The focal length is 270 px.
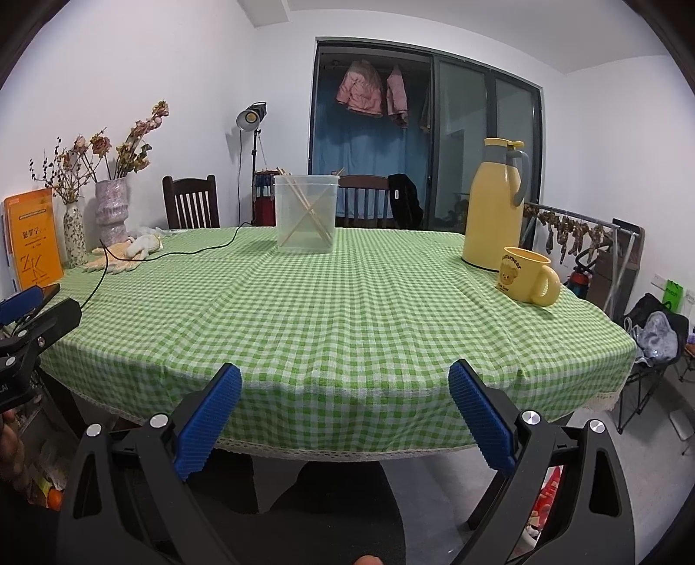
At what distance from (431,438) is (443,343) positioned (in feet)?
0.340

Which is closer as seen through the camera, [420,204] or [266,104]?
[266,104]

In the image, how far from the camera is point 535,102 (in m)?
1.752

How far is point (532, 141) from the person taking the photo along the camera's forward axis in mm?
1960

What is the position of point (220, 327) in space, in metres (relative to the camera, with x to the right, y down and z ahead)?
(-0.144, 0.045, 0.283)

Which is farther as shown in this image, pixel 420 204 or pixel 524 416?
pixel 420 204

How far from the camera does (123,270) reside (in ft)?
1.470

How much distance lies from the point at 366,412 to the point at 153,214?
4.187 ft

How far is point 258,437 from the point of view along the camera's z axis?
0.222 metres

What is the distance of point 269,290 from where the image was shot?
389mm

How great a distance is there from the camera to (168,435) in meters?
0.060

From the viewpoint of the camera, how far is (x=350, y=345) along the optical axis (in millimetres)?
266

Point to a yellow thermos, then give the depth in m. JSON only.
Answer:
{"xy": [495, 211], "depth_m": 0.505}

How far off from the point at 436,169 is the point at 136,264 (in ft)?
7.523

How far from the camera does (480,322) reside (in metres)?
0.316

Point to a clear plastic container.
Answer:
[306, 214]

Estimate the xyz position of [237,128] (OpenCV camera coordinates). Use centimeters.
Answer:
(-83.6, -123.2, 168.4)

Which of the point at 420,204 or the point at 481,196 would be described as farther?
the point at 420,204

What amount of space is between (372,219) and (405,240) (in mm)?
2665
